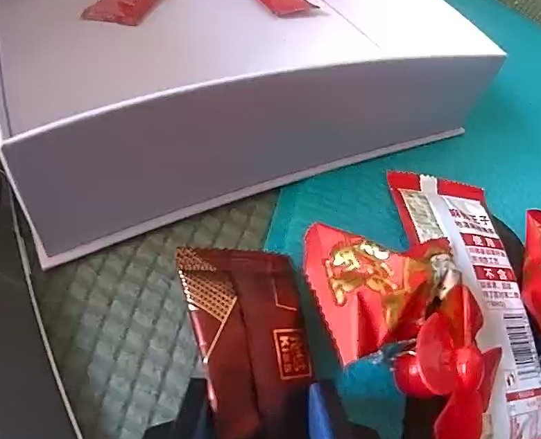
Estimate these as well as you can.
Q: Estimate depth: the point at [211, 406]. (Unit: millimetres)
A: About 100 millimetres
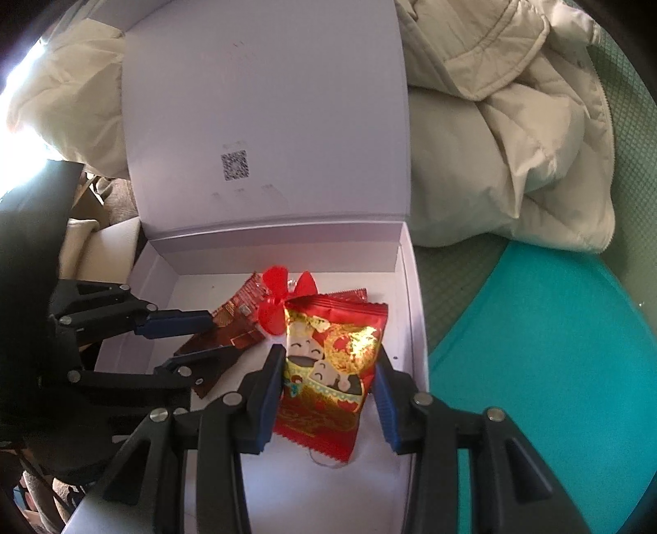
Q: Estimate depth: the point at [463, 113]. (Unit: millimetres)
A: About 134 millimetres
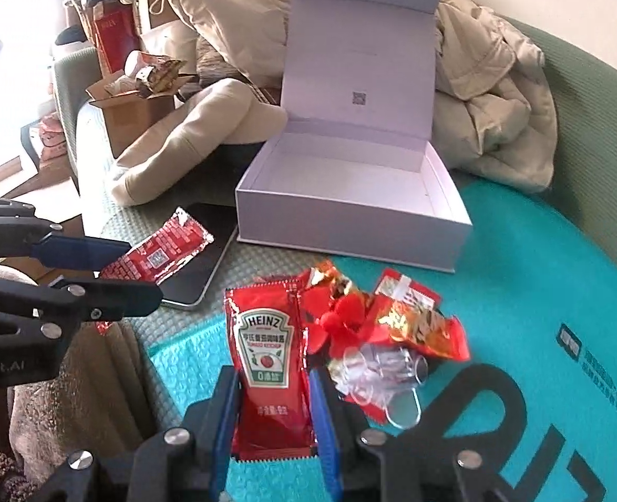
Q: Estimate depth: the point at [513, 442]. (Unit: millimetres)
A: About 180 millimetres
